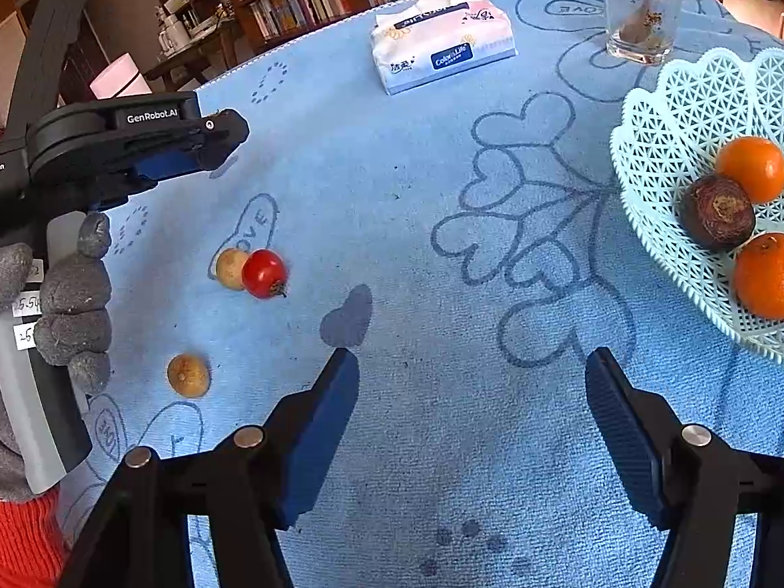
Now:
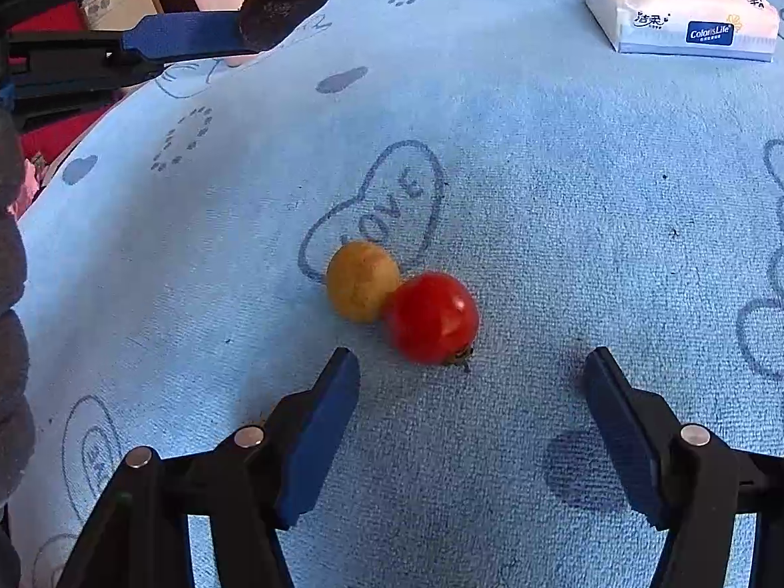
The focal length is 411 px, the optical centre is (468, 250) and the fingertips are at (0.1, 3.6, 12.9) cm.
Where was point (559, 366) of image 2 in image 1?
[325, 282]
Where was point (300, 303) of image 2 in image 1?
[208, 293]
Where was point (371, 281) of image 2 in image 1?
[233, 264]
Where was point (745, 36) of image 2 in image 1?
[482, 46]
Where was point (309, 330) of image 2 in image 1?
[213, 305]
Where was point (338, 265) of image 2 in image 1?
[219, 262]
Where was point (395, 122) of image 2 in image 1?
[253, 185]
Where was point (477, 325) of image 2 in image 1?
[288, 274]
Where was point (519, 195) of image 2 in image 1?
[311, 205]
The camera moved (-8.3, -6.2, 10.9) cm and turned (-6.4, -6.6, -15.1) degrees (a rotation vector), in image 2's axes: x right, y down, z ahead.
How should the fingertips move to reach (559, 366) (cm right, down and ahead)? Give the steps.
Same point in image 1: (325, 282)
Lens distortion: too large to triangulate
Estimated depth: about 12.4 cm
Right of the camera: about 2.9 cm
Down from the camera: about 3.7 cm
Offset = (right, down, depth) - fingertips = (2.9, 3.7, 12.4) - (0.1, 3.6, 12.9) = (2.8, 0.1, -0.5) cm
Between the fingers? maybe
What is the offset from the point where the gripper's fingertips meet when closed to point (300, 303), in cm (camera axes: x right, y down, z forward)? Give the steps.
Same point in image 1: (208, 293)
Lens distortion: too large to triangulate
Estimated depth: about 15.1 cm
Right of the camera: about -6.6 cm
Down from the camera: about 2.1 cm
Offset = (right, down, depth) - fingertips = (-6.6, 2.1, 15.1) - (0.1, 3.6, 12.9) = (-6.7, -1.5, 2.2) cm
Between the fingers? no
